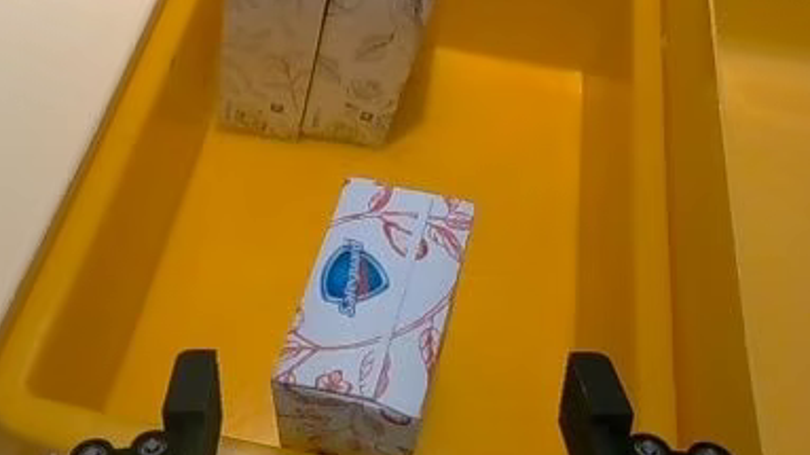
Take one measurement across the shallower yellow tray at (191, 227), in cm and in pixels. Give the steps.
Physical size ~ 17.8 cm
Opposite edges: (96, 144), (666, 276)
Size in pixels = sqrt((666 - 96)**2 + (276 - 144)**2) = 585 px
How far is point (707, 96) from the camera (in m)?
0.23
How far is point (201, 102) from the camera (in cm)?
33.4
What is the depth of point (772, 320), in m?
0.33
